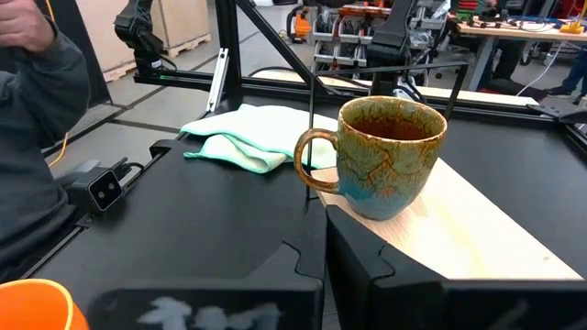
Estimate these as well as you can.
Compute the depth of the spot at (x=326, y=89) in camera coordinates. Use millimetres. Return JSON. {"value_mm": 689}
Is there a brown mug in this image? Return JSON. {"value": true}
